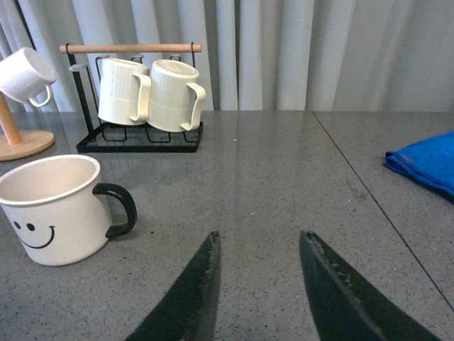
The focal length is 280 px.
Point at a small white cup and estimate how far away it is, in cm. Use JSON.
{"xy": [125, 79], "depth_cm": 45.1}
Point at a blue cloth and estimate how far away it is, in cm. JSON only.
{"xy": [426, 160], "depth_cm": 42.8}
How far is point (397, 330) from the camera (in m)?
0.06
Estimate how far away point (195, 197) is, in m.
0.40
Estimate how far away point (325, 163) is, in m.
0.48
